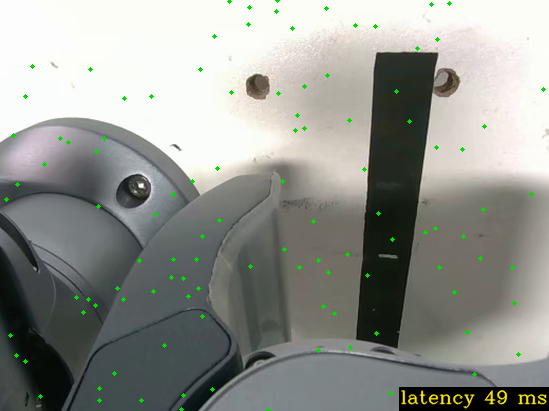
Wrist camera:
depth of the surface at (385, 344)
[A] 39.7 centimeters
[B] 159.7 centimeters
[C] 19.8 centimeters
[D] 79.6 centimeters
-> [C]
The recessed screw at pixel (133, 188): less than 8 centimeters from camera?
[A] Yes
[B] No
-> [B]
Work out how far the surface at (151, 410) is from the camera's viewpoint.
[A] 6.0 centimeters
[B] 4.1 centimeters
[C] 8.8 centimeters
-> [A]
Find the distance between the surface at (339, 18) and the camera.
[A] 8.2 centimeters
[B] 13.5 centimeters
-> [B]
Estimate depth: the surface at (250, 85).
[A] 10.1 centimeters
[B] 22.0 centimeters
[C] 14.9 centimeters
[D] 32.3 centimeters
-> [C]
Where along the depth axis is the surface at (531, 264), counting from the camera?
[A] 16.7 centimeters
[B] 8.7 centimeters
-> [A]
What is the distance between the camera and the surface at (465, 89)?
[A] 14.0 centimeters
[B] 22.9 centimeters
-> [A]
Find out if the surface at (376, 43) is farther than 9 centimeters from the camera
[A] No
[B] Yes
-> [B]
